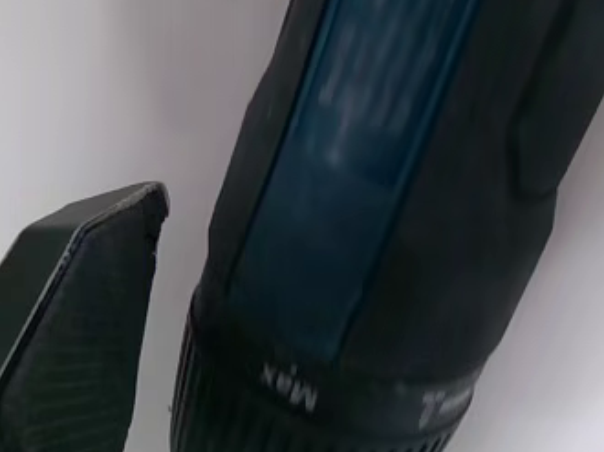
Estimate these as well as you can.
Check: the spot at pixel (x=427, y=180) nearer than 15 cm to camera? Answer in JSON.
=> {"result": true}
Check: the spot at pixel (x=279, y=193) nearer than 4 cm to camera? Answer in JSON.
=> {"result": false}
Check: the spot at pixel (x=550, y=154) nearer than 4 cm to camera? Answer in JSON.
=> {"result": false}
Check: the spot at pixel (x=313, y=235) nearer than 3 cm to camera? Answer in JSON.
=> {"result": false}
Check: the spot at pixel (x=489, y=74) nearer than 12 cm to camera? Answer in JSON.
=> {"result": true}
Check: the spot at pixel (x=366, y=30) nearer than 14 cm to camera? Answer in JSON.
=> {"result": true}
